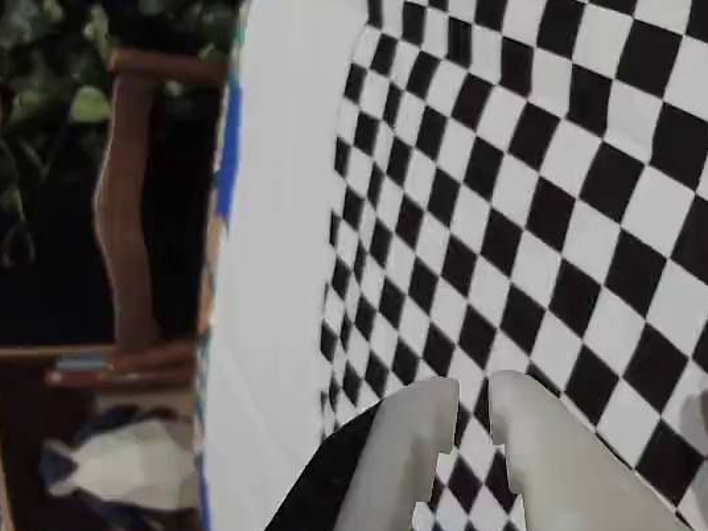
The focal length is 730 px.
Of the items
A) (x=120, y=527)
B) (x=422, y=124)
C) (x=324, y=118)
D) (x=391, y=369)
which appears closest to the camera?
(x=422, y=124)

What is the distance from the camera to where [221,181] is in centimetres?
58.6

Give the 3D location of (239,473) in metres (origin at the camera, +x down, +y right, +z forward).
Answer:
(0.174, -0.099, 0.582)

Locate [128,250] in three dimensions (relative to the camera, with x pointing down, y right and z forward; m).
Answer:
(-0.017, -0.260, 0.790)

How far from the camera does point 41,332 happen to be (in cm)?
118.0

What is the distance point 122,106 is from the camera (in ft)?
2.506

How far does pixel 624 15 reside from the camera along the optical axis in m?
0.189

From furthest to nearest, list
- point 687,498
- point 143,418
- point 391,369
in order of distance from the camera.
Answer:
point 143,418, point 391,369, point 687,498

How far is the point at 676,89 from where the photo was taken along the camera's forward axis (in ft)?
0.574

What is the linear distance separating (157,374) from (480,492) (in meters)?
1.077

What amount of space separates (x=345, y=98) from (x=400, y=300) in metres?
0.115

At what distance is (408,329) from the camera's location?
1.031 ft

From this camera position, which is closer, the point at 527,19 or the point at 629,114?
the point at 629,114

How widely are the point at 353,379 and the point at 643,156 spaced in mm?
215

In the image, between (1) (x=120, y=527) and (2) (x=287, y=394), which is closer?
(2) (x=287, y=394)

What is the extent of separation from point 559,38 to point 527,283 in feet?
0.271

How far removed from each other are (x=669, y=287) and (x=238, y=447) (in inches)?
18.15

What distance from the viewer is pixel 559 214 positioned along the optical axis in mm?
222

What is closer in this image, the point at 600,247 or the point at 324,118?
the point at 600,247

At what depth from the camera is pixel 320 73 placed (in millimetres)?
396

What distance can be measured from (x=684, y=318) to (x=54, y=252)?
1082 mm

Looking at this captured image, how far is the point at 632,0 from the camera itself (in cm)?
18.6

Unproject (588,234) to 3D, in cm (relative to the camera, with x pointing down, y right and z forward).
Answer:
(-0.9, 7.0, 21.0)
